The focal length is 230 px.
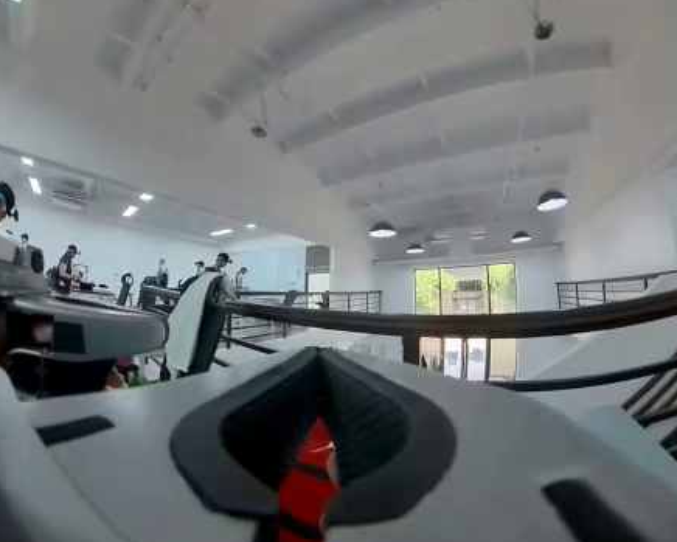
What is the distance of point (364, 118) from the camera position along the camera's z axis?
3359mm

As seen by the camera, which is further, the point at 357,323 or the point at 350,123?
the point at 350,123

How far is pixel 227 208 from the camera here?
143.13 inches

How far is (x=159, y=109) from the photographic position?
2.274 metres

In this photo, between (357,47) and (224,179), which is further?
(224,179)

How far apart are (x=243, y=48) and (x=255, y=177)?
2323 mm

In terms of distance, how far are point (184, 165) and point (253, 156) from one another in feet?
4.607

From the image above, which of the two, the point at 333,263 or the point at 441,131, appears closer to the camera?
the point at 441,131

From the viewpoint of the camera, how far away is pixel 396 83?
107.16 inches

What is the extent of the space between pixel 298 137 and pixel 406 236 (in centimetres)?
526.8

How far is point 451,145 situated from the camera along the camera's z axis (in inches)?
159.56

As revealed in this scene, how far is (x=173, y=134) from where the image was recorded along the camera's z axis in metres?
2.562

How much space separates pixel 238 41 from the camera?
179.6 centimetres

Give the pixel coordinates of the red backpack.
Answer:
(306,494)

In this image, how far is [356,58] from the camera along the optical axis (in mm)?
2267

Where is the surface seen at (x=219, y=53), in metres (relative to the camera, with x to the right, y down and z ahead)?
(-1.425, -2.626, 1.922)

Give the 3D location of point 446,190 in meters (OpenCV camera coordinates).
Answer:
(2.725, -1.942, 5.413)

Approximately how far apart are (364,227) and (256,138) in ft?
15.389
